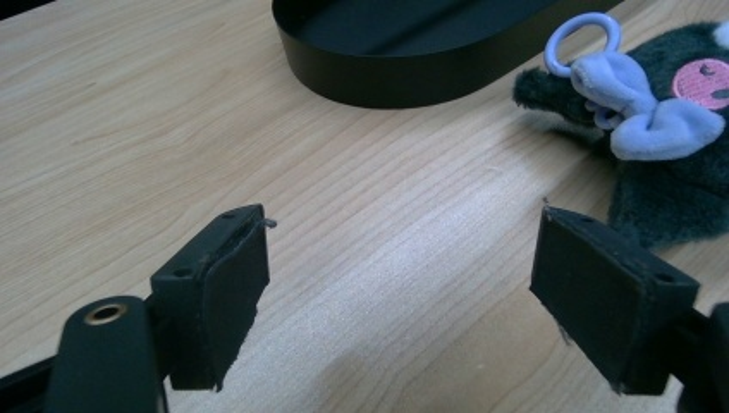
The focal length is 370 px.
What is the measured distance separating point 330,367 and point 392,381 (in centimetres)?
2.1

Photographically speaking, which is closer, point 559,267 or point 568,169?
point 559,267

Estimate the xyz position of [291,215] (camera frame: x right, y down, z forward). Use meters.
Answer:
(-0.032, 0.004, 0.165)

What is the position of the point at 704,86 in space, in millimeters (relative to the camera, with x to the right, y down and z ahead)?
(110, -39, 120)

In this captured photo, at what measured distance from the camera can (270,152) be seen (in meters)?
0.190

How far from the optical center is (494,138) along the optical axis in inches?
6.99

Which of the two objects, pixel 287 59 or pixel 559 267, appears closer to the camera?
pixel 559 267

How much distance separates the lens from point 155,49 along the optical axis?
26.7cm

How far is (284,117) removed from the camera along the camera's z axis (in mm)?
205

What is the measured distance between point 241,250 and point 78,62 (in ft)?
0.934

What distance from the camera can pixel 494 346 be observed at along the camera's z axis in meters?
0.123

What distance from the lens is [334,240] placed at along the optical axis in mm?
155

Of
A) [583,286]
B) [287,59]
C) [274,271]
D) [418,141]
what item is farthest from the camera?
[287,59]

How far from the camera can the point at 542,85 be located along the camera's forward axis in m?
0.160

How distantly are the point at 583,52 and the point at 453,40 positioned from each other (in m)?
0.073

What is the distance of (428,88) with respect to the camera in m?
0.189

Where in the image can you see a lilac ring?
(581, 38)

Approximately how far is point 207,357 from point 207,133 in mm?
163
